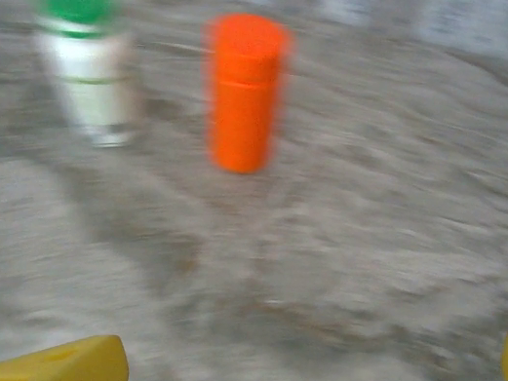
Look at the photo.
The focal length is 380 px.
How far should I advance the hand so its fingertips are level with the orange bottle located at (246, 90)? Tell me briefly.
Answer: Close to 7.3 in.
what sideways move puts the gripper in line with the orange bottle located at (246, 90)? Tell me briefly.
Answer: About 1.6 in left.
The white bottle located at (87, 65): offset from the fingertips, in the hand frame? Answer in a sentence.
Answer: I'd say 5.7 in left, 2.0 in up and 7.4 in forward.
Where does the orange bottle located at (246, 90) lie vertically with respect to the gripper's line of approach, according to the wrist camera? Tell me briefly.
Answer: About 1.4 in up.
